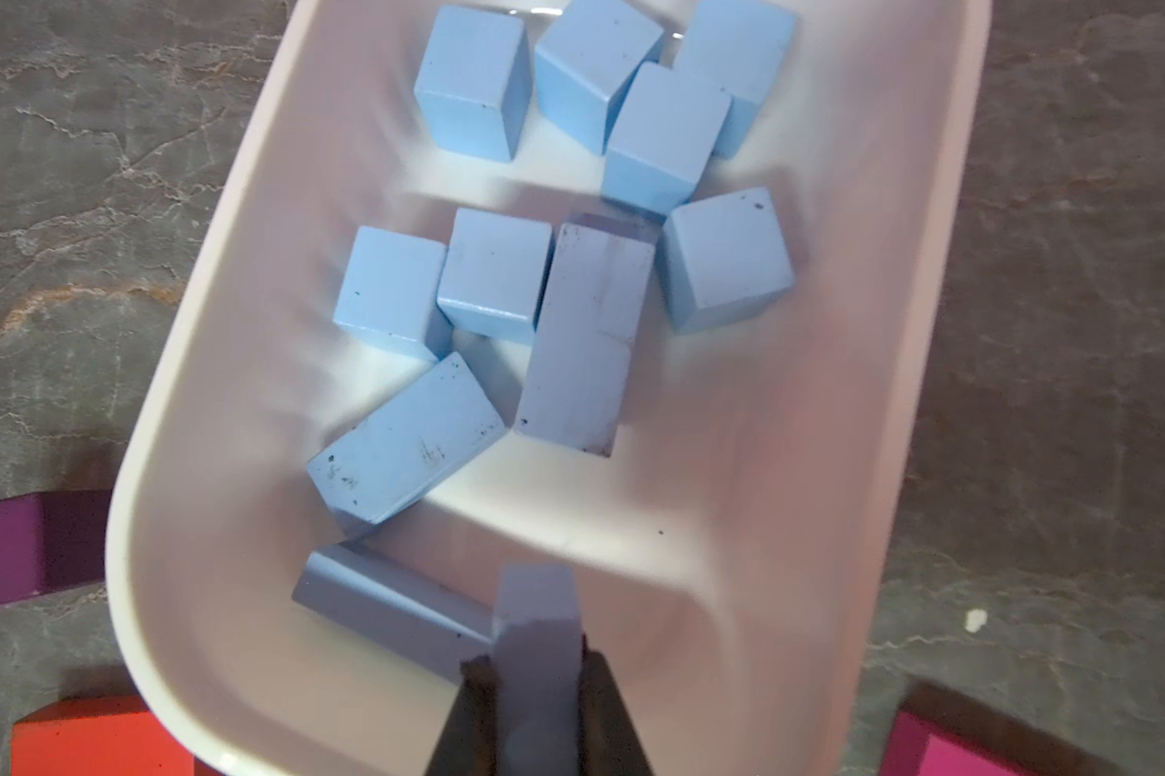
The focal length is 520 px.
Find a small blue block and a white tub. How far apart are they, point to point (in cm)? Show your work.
Small blue block: pixel (673, 112), depth ≈ 15.7 cm
White tub: pixel (719, 534), depth ≈ 16.8 cm
Offset across the image ≈ 12.3 cm
Depth offset = 16.8 - 15.7 = 1.1 cm
Total distance = sqrt(offset across the image^2 + depth offset^2) = sqrt(12.3^2 + 1.1^2) = 12.3 cm
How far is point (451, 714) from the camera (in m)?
0.078
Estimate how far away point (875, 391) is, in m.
0.116
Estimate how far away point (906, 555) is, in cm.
16.6
